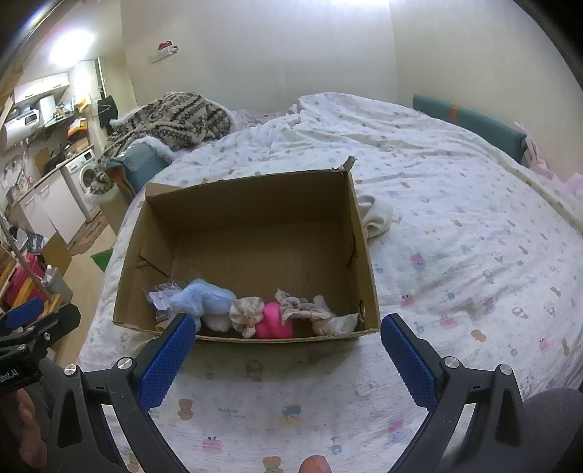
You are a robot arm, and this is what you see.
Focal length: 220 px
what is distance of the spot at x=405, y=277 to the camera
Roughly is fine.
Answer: 0.29 m
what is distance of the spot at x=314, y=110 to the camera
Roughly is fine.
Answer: 1.10 m
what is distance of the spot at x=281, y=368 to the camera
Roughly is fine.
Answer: 0.23 m
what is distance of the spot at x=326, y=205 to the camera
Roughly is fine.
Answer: 0.30 m
